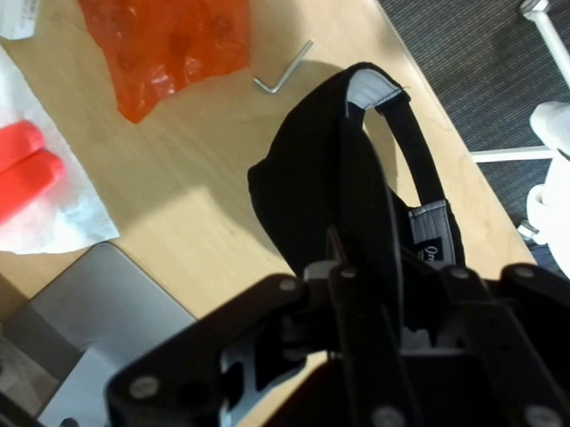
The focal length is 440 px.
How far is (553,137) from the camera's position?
0.526m

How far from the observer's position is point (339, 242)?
15.1 cm

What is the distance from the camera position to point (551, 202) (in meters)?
0.778

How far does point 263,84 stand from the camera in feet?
1.292

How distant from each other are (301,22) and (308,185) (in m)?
0.240

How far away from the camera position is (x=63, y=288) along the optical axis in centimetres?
50.2

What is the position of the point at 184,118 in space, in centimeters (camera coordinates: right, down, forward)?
(-9.5, -9.1, 41.4)

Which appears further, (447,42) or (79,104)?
(447,42)

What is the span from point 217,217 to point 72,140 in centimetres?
16.1

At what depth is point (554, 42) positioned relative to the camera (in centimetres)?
97.1

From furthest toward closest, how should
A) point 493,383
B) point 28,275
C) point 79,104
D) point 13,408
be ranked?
point 28,275 > point 79,104 > point 13,408 > point 493,383

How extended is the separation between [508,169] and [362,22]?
102.0cm

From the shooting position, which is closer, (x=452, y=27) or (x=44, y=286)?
(x=44, y=286)

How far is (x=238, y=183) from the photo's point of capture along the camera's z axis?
44.0 centimetres

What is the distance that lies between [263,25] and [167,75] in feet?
0.305

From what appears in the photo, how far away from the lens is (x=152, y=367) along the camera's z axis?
0.293ft

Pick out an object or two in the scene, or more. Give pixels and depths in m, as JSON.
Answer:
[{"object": "wrinkly white sheet", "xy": [73, 220], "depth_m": 0.463}, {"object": "flat tan wooden desk", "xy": [203, 237], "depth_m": 0.469}]

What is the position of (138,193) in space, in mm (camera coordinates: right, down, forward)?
(-152, -21, 451)
